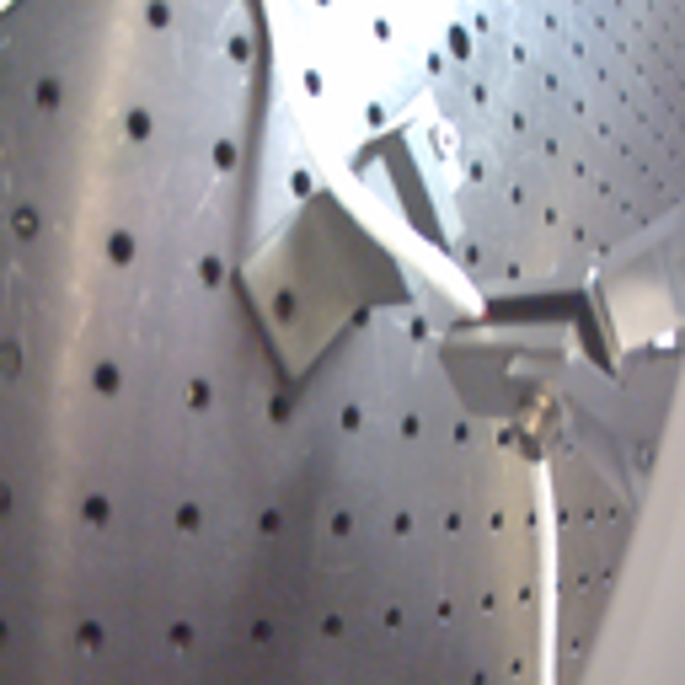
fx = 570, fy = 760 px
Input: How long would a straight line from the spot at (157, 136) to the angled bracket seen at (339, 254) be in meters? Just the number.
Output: 0.057
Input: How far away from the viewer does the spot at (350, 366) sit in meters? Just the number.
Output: 0.170
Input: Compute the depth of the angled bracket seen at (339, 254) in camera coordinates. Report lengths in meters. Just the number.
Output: 0.160
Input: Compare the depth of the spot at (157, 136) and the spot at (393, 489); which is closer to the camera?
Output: spot at (157, 136)
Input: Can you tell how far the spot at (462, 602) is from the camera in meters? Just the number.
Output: 0.199
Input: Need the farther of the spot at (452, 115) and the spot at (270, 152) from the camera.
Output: spot at (452, 115)
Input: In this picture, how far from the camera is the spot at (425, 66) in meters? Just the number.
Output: 0.190
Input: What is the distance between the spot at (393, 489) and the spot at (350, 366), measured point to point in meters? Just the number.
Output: 0.034
